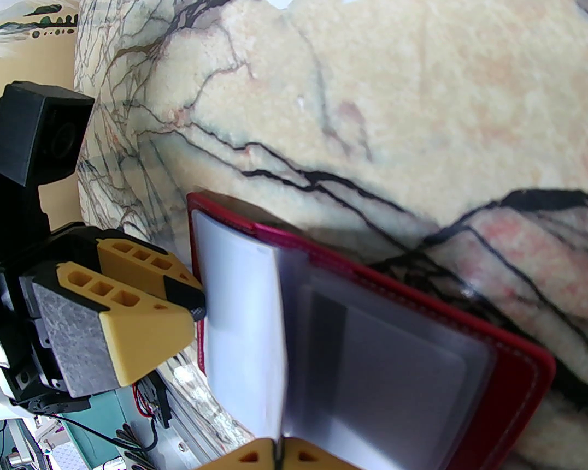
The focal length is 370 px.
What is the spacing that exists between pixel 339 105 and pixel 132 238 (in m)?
0.138

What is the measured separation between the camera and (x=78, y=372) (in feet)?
0.420

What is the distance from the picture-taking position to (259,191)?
12.7 centimetres

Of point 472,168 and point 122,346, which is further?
point 122,346

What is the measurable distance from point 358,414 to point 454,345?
4.2 cm

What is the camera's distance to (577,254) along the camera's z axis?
53 mm

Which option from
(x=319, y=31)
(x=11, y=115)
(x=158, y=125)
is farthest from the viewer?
(x=158, y=125)

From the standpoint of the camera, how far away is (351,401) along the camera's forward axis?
99mm

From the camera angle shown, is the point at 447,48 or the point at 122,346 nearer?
the point at 447,48

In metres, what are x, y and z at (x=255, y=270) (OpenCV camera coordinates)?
(-0.013, 0.012, 0.126)

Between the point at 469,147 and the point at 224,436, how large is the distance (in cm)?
22.4

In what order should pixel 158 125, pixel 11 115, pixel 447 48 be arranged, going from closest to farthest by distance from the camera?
pixel 447 48
pixel 11 115
pixel 158 125

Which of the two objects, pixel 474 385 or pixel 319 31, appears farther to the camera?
pixel 319 31

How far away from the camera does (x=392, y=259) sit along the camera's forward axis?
9.0 cm

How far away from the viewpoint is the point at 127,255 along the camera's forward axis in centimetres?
16.8

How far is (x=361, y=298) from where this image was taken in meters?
0.091

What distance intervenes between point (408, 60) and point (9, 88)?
0.512 ft

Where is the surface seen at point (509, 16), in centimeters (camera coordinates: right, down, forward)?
(4.3, -4.4, 5.2)

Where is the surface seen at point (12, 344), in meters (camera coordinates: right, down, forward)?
(-0.125, 0.048, 0.120)

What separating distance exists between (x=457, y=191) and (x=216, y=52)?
0.360 ft

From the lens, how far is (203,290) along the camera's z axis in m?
0.164

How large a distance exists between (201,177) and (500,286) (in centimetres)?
13.0

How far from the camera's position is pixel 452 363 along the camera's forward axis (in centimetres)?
7.3
